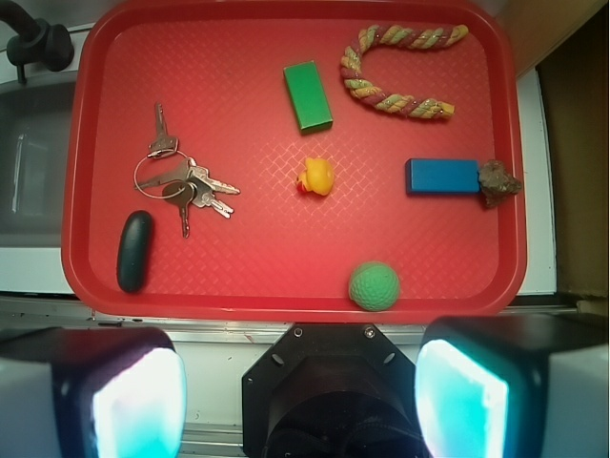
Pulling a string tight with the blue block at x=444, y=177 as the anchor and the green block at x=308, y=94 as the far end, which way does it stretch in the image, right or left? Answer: left
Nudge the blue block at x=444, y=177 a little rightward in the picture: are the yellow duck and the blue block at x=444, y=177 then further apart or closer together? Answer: further apart
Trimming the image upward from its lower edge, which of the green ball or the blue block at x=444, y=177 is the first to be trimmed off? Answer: the green ball
